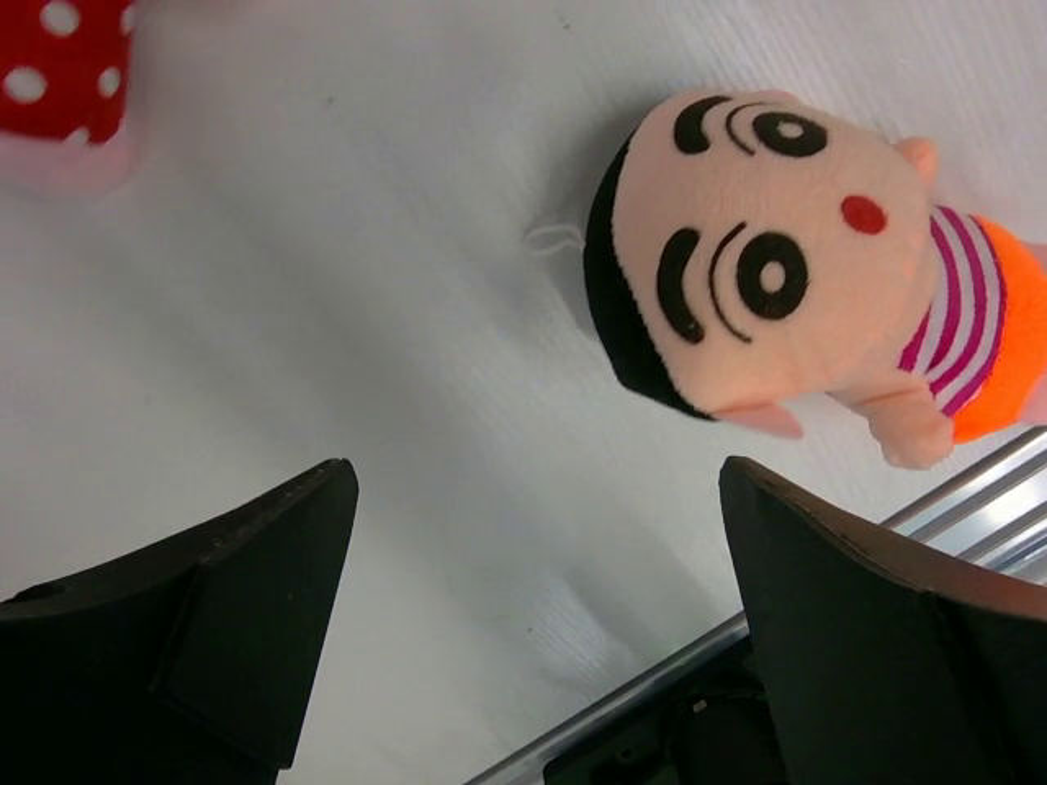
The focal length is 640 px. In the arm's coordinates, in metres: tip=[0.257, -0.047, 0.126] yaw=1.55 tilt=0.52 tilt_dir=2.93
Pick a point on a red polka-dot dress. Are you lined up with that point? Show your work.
Red polka-dot dress: at (62, 48)
Spot straight below the gripper: (508, 338)
Offset right in the picture ≈ -0.116 m
Offset up in the picture ≈ 0.099 m
Picture right, in the arm's axes = (cos(yaw), sin(yaw)) = (cos(1.55), sin(1.55)) = (0.021, 1.000)
Picture up, in the arm's axes = (-sin(yaw), cos(yaw)) = (-1.000, 0.021)
Move = offset right × picture right + offset up × picture up = -0.116 × (0.021, 1.000) + 0.099 × (-1.000, 0.021) = (-0.101, -0.114) m
Goal = tip + move = (0.257, -0.047) + (-0.101, -0.114) = (0.156, -0.161) m
Distance to move = √((-0.101)² + (-0.114)²) = 0.152 m
Lined up (within 0.02 m)? 0.152 ≥ 0.02, so no
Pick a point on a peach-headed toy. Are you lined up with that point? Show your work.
Peach-headed toy: at (776, 260)
Spot straight below the gripper: (508, 338)
Offset right in the picture ≈ 0.068 m
Offset up in the picture ≈ 0.043 m
Picture right, in the arm's axes = (cos(yaw), sin(yaw)) = (cos(1.55), sin(1.55)) = (0.021, 1.000)
Picture up, in the arm's axes = (-sin(yaw), cos(yaw)) = (-1.000, 0.021)
Move = offset right × picture right + offset up × picture up = 0.068 × (0.021, 1.000) + 0.043 × (-1.000, 0.021) = (-0.042, 0.069) m
Goal = tip + move = (0.257, -0.047) + (-0.042, 0.069) = (0.215, 0.022) m
Distance to move = √((-0.042)² + 0.069²) = 0.081 m
Lined up (within 0.02 m)? 0.081 ≥ 0.02, so no
